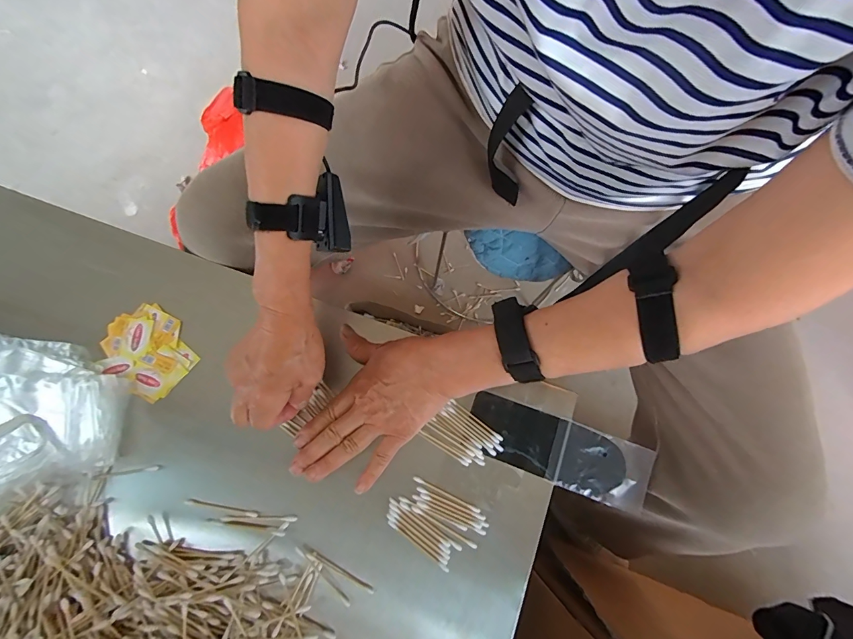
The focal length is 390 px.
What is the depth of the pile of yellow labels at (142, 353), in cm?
41.4
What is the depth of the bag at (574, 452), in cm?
40.3
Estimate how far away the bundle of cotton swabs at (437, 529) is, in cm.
38.1
